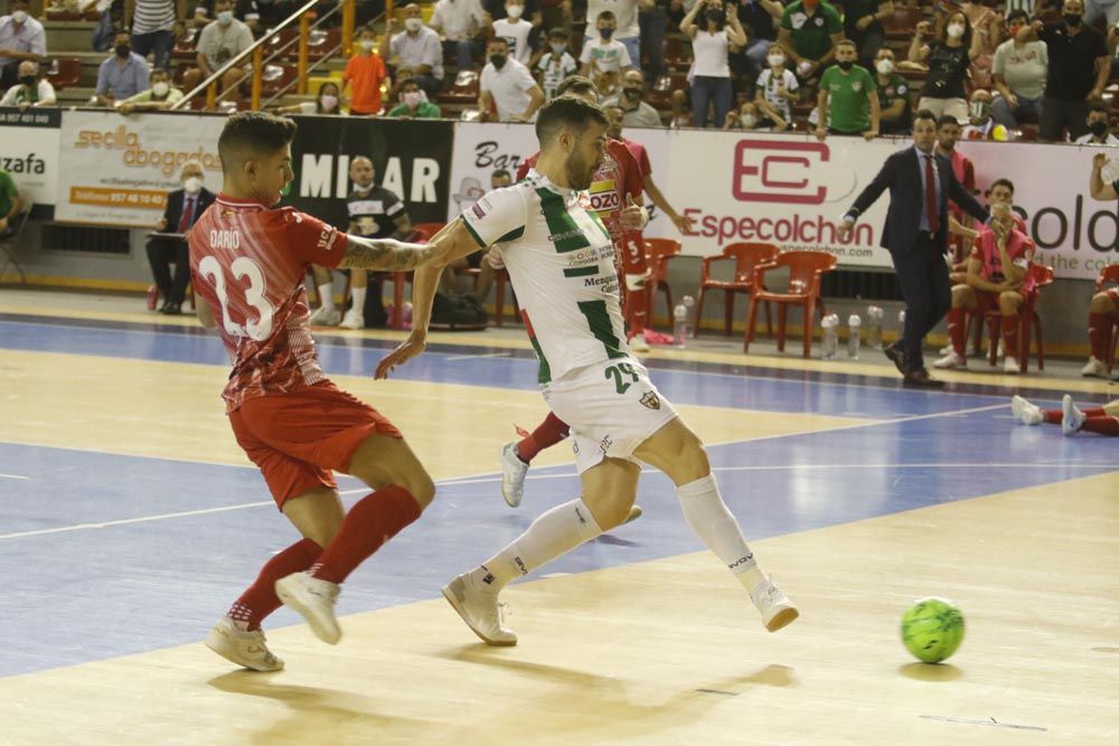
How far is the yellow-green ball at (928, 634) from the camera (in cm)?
652.0
